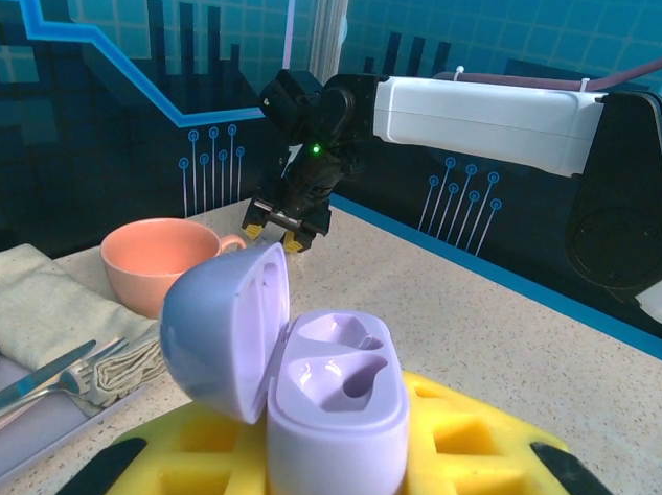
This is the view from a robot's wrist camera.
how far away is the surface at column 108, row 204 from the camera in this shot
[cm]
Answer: 54 centimetres.
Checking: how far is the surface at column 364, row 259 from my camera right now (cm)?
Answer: 61 centimetres.
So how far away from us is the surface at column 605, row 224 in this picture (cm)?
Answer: 26 centimetres.
